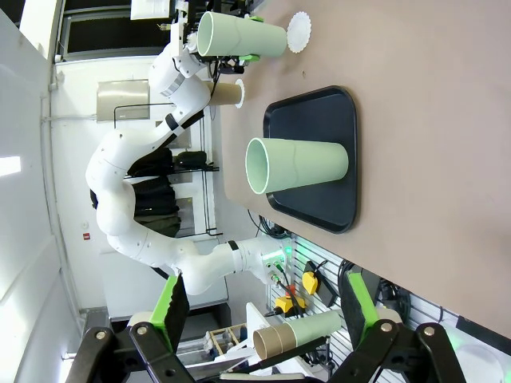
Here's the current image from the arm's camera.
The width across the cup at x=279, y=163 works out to 7.2cm.
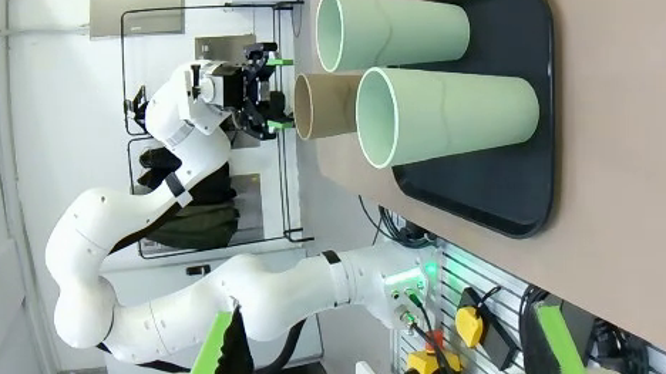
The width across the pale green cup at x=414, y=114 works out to 7.0cm.
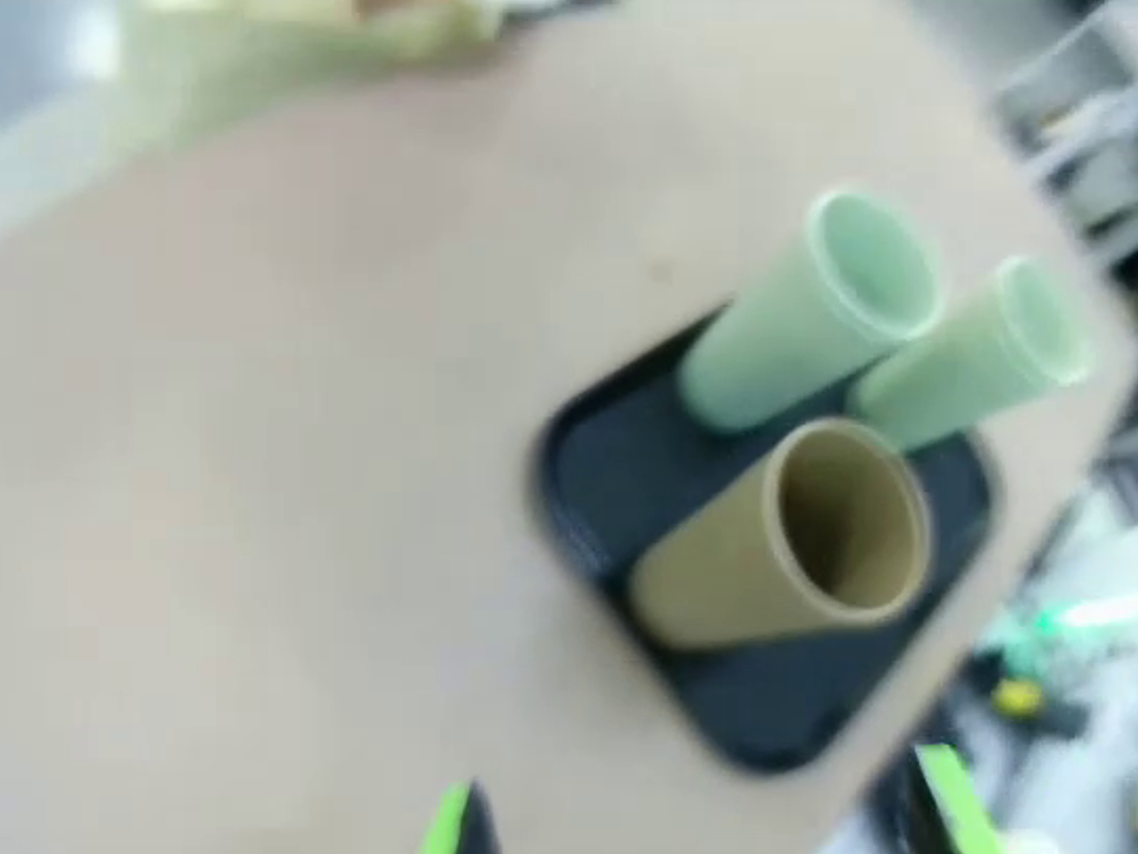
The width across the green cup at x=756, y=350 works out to 7.2cm.
